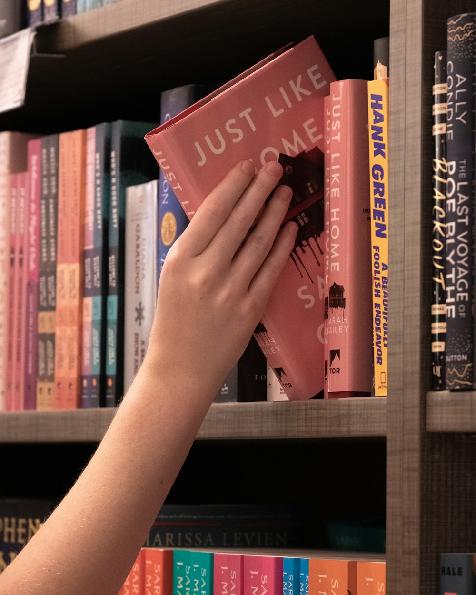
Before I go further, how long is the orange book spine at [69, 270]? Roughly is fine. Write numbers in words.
Twenty-three centimetres.
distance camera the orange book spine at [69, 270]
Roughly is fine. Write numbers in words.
One hundred ten centimetres.
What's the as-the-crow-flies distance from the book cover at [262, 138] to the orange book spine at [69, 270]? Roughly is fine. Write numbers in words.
Twenty-six centimetres.
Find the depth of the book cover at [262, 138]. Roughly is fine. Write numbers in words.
Ninety centimetres.
